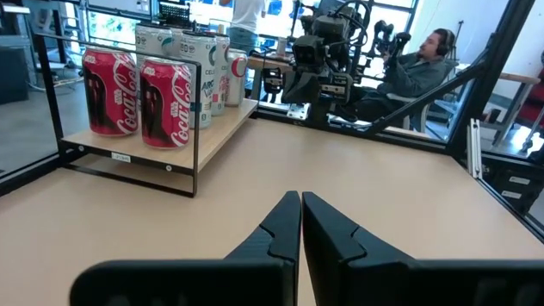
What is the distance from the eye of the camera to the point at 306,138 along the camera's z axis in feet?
2.236

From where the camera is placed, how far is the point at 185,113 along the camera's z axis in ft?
1.287

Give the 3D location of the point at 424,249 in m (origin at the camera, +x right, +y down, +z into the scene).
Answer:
(0.204, 0.129, 0.366)

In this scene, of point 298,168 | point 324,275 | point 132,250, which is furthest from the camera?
point 298,168

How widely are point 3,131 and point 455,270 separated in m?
3.083

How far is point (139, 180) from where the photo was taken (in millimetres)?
405

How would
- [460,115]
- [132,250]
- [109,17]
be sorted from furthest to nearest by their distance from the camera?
[109,17] > [460,115] > [132,250]

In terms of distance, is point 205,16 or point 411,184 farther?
point 205,16

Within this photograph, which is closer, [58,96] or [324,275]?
[324,275]

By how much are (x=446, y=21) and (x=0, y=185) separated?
15.268ft

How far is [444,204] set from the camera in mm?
487

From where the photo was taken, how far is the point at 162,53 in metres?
0.463

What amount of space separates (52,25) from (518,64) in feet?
19.229

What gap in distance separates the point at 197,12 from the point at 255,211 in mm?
4104

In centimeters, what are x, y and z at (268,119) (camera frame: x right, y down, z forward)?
(-1.0, -9.2, 77.1)

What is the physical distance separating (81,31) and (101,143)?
4.930 metres

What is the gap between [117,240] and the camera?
0.299 meters

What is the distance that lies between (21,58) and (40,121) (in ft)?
2.730

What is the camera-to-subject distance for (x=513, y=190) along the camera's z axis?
0.718m

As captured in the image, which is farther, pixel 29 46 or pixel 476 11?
pixel 476 11

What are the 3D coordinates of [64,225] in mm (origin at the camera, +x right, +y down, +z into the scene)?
(-231, 80, 306)

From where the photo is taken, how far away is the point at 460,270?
35 millimetres

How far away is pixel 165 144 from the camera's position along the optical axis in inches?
15.58
